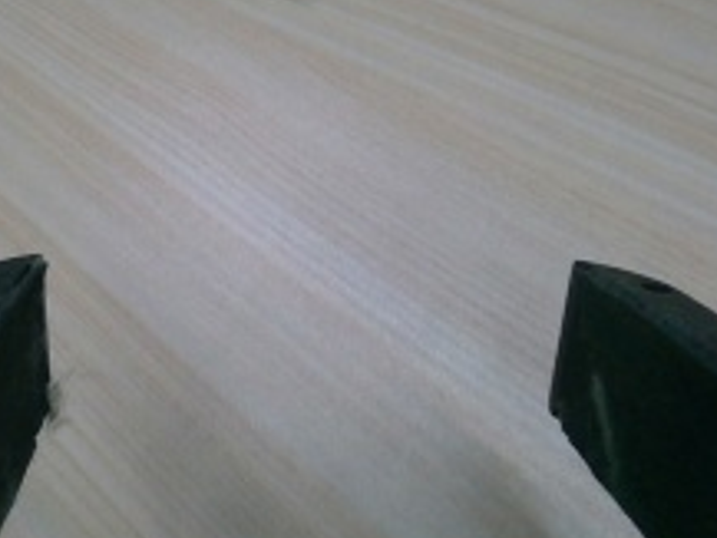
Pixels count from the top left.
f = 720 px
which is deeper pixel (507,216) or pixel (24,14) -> pixel (24,14)
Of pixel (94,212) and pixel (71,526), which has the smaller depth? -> pixel (71,526)
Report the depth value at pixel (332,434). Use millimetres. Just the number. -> 130
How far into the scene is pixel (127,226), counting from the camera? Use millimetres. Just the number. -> 154
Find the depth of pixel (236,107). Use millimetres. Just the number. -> 171
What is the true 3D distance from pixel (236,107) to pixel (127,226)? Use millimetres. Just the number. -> 41
